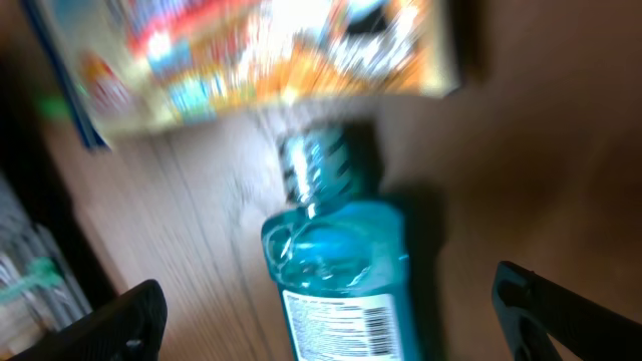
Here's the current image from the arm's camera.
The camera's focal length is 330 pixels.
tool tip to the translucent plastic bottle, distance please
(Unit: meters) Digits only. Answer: 0.052
